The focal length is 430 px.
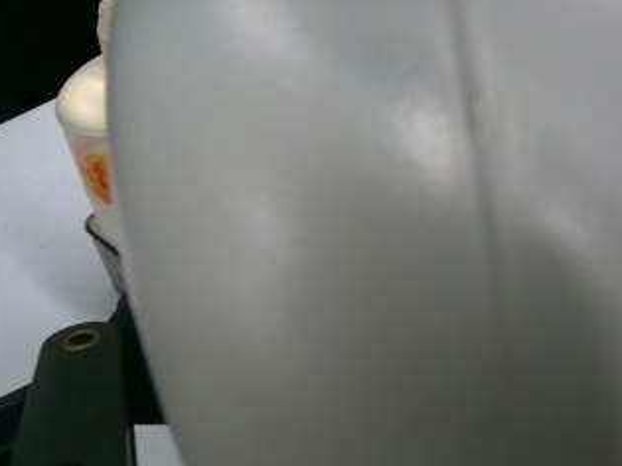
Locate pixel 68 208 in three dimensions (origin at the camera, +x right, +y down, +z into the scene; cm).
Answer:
(-22.8, -2.3, 38.7)

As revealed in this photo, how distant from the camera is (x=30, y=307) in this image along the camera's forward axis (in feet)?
1.044

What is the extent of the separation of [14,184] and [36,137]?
0.074 m

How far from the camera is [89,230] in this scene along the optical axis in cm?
28.1

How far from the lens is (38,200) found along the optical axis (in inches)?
15.31

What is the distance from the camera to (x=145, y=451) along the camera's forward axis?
0.871ft

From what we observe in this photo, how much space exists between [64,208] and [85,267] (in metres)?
0.078

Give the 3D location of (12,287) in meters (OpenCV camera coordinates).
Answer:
(-0.239, 0.044, 0.328)

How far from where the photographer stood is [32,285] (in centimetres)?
33.1

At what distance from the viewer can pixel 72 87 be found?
206mm

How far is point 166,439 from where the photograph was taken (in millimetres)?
271

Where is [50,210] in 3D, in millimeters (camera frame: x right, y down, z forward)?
(-242, -21, 382)

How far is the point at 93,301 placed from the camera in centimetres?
32.9

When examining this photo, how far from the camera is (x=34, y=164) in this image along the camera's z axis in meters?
0.418

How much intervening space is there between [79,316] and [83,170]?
14.7 cm
